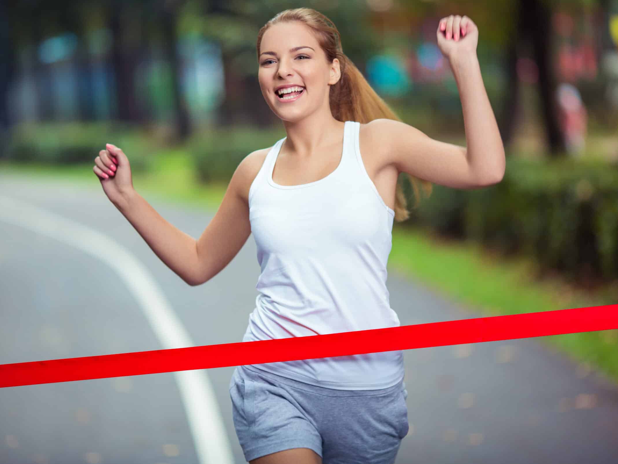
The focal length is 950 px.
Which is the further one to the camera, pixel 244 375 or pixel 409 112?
pixel 409 112

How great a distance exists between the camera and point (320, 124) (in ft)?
9.27

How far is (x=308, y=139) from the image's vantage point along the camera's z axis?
2.82m

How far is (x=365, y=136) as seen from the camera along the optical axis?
2.78 meters

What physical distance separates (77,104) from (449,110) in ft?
44.3

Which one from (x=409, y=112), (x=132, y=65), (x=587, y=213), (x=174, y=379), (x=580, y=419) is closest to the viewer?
(x=580, y=419)

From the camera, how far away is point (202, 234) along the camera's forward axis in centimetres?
298

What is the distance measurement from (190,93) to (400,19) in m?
12.3

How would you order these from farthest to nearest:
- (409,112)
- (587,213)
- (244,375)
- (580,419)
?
1. (409,112)
2. (587,213)
3. (580,419)
4. (244,375)

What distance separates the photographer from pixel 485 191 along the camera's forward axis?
38.5 ft

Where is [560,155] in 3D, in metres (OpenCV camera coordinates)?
(3.68, -1.12, 13.97)

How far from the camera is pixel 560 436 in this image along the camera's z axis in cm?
552

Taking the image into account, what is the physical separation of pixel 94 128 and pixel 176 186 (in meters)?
8.26

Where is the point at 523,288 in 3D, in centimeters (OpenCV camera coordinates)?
(222, 58, 991)

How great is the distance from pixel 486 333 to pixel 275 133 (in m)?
21.9

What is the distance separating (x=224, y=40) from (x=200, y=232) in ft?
48.6

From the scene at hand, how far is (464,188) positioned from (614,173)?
767 centimetres

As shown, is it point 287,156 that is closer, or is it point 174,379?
point 287,156

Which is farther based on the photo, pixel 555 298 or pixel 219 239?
pixel 555 298

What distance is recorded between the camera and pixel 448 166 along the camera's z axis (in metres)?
2.64

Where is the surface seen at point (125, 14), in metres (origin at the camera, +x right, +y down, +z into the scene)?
(-6.96, -8.25, 36.09)

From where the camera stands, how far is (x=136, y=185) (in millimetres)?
26324

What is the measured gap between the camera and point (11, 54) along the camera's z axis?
2643 centimetres
